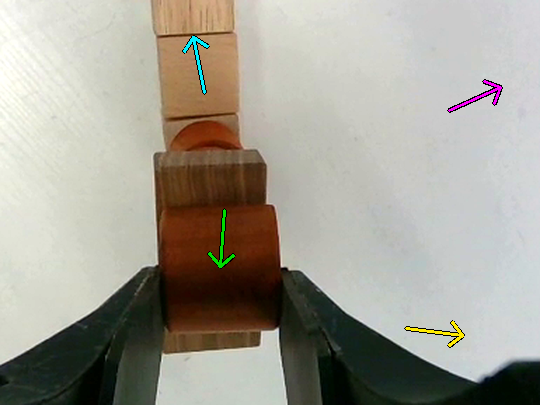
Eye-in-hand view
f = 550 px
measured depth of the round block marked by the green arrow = 135 millimetres
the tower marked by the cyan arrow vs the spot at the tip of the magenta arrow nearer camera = the tower marked by the cyan arrow
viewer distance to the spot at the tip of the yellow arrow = 321 millimetres
